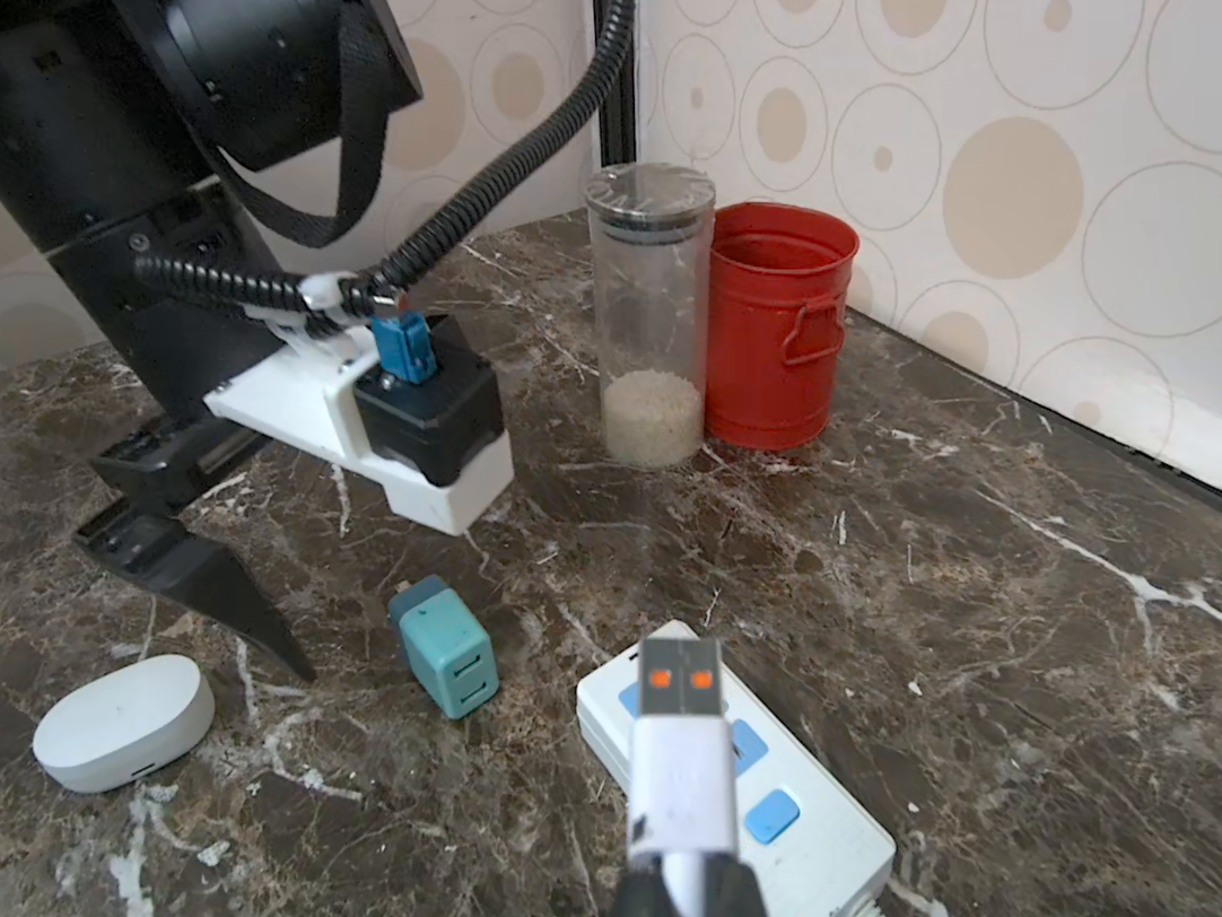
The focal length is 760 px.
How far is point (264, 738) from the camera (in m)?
0.328
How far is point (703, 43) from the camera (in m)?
0.716
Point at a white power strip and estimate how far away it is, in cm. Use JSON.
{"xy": [813, 841], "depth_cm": 26.8}
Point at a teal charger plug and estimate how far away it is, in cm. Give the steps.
Location: (444, 639)
Opposite edges: (402, 590), (486, 701)
Size in pixels = √((486 - 402)² + (701 - 590)²) = 139 px
True size ≈ 5.9 cm
Distance = focal length × true size / size in pixels = 760 × 5.9 / 139 = 32.3 cm
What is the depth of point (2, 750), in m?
0.322
